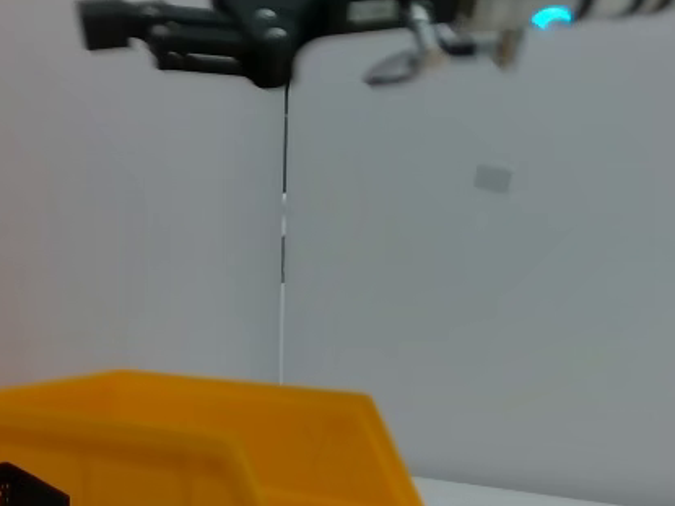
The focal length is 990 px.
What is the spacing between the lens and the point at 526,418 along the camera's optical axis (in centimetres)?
82.5

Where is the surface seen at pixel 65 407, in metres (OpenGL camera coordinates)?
(-0.157, -0.090, -0.564)

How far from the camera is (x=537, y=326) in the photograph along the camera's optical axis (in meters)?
0.826

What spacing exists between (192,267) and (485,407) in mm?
273

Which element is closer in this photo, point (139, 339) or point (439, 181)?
point (139, 339)

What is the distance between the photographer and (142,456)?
44.0 cm

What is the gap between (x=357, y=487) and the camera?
525 mm

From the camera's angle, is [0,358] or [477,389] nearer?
[0,358]

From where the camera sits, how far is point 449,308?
2.808 ft

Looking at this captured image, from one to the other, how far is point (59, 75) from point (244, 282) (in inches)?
10.84

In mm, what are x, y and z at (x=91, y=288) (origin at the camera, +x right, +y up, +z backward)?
(-168, -24, -671)

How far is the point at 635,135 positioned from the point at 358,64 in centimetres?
24.7

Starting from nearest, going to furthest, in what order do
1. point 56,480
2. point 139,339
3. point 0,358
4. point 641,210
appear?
point 56,480, point 0,358, point 139,339, point 641,210

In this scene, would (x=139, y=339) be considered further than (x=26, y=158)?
Yes

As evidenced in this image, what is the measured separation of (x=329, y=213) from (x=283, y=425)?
38.3 cm

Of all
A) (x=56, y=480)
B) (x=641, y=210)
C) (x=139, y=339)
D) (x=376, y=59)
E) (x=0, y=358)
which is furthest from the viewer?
(x=376, y=59)

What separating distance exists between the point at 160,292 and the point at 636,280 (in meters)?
0.373

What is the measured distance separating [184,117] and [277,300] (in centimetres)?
21.2

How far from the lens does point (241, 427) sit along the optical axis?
55.9 centimetres

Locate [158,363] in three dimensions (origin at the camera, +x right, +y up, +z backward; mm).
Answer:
(-136, -84, -743)

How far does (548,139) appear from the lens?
83.1 cm

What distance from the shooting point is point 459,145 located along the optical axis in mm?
861

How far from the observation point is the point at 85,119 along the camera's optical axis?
667 mm
